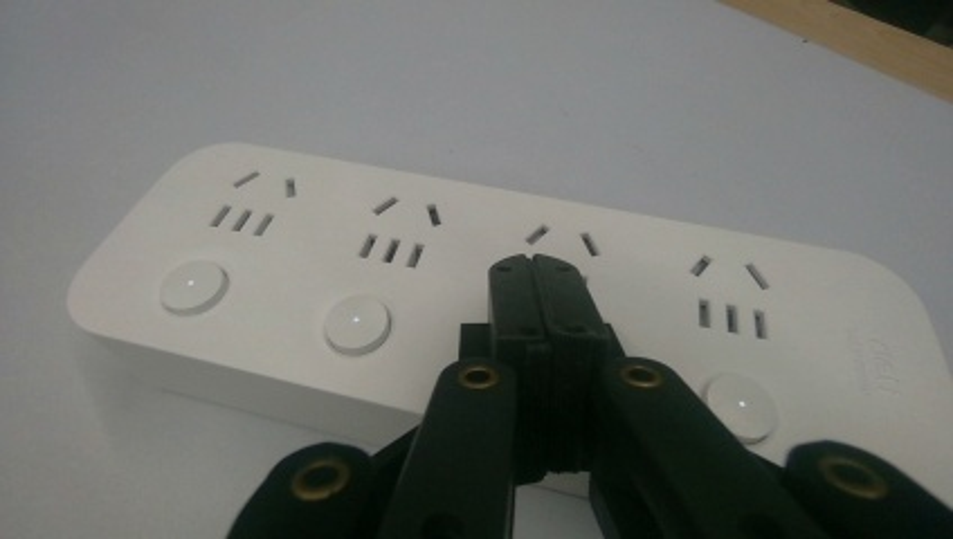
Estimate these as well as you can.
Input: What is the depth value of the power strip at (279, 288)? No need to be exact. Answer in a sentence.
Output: The power strip at (279, 288) sits 0.12 metres from the camera.
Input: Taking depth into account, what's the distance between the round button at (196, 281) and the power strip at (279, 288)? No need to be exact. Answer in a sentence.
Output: Measured point to point, the round button at (196, 281) and the power strip at (279, 288) are 0.02 metres apart.
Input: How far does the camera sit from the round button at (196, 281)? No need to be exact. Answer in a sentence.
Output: From where the picture was taken, the round button at (196, 281) is about 0.12 metres away.
